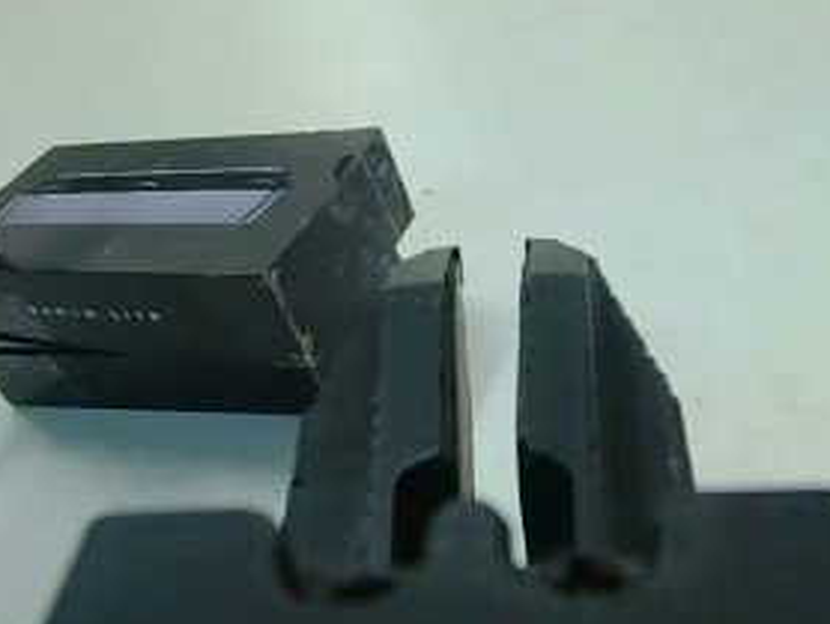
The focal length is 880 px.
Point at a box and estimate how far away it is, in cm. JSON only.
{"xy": [180, 270], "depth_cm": 18.6}
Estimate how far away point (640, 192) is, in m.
0.235
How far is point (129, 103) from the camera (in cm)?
39.6
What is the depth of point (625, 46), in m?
0.304
